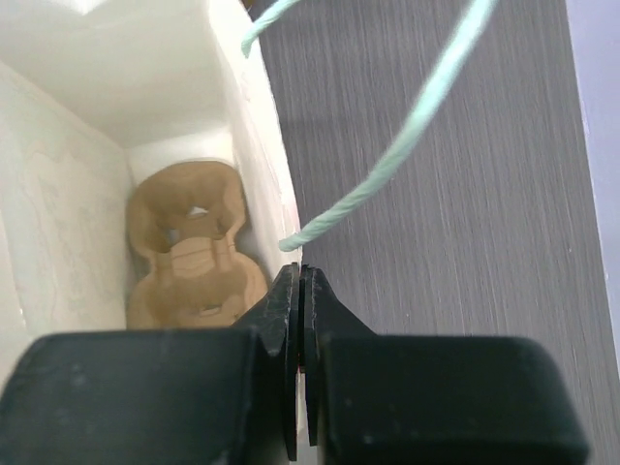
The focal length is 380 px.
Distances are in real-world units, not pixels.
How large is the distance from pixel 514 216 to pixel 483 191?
0.163 feet

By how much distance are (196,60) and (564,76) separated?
45.7cm

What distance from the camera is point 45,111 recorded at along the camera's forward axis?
27.5 cm

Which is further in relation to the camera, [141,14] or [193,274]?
[193,274]

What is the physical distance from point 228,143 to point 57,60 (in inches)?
6.04

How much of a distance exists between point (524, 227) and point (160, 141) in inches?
16.57

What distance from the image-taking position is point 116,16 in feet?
0.740

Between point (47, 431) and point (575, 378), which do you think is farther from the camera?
point (575, 378)

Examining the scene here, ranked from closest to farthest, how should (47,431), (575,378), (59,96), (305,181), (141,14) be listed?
(47,431)
(141,14)
(59,96)
(305,181)
(575,378)

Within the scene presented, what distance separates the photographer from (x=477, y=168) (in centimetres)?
44.9

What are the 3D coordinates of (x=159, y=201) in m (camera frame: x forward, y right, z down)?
(0.354, -0.143, -0.028)

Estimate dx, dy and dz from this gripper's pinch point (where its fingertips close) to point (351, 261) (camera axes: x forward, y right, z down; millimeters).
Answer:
(269, 46, 14)

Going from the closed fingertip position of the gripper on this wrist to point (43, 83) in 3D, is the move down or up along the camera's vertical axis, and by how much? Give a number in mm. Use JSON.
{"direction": "up", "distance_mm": 123}

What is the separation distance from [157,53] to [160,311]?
0.682 ft

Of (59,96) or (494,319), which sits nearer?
(59,96)

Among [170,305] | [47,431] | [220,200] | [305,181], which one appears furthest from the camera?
[305,181]

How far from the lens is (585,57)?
0.467 meters

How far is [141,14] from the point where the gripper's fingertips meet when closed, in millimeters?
195

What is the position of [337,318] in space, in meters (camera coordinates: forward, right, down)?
(0.093, 0.006, 0.021)

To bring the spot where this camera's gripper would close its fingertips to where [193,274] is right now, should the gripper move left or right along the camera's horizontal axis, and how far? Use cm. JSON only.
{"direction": "left", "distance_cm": 10.1}

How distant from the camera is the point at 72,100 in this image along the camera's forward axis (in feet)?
0.945

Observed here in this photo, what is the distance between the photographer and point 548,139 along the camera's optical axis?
1.528 feet

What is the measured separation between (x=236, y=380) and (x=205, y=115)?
338mm

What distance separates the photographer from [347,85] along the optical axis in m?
0.429

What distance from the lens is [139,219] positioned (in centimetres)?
34.8

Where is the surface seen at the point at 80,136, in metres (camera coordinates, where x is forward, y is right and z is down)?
(0.310, -0.190, -0.079)

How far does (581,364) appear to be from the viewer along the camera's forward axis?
1.491ft
